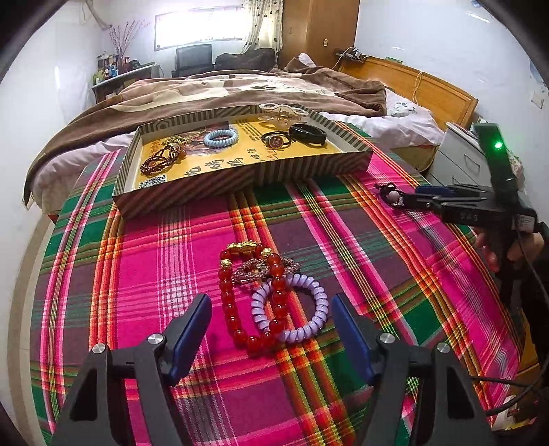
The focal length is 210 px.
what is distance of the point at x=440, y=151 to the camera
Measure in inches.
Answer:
28.9 in
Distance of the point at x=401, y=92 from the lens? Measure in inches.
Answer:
42.5 in
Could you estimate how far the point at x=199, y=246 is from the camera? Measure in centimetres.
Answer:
17.3 cm
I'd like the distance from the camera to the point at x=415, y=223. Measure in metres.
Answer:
0.215 m
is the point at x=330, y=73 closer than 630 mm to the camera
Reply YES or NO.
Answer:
NO
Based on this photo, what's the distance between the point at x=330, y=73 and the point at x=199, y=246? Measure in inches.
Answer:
69.7 in
